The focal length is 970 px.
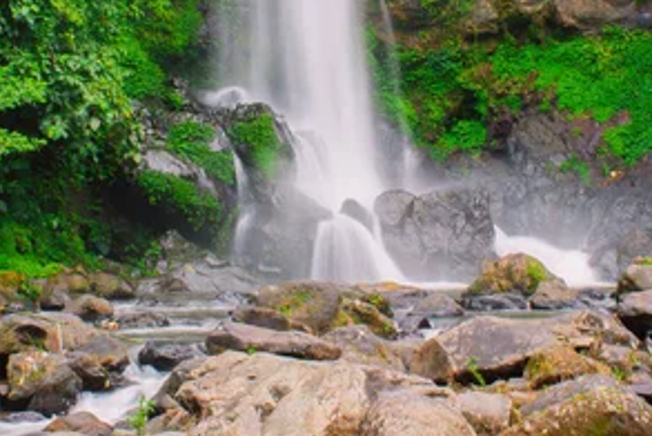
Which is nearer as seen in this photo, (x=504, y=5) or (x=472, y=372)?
(x=472, y=372)

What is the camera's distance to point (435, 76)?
24.7m

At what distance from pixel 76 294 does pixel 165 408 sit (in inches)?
331

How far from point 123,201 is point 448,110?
384 inches

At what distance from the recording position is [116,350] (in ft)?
29.4

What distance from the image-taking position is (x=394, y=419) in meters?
4.66

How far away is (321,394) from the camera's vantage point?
17.8ft

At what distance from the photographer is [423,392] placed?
20.1 ft

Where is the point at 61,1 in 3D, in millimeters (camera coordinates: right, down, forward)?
(-4000, -3271, 14285)

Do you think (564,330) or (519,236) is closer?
(564,330)

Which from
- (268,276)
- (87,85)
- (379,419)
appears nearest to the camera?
(379,419)

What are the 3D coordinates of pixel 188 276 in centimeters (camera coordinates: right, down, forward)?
(-240, 101, 1686)

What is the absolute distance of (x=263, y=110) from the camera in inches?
783

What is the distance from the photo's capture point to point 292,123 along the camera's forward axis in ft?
74.9

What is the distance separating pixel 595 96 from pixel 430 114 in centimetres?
407

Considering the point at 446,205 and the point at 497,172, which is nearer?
the point at 446,205

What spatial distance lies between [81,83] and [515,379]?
933 cm

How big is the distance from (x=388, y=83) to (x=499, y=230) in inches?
200

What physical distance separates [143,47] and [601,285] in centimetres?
1075

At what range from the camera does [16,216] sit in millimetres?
16324

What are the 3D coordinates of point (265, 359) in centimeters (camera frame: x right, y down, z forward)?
(-43, 99, 693)

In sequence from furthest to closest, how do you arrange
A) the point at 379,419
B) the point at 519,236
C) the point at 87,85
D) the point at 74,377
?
1. the point at 519,236
2. the point at 87,85
3. the point at 74,377
4. the point at 379,419

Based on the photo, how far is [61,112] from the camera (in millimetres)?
14649
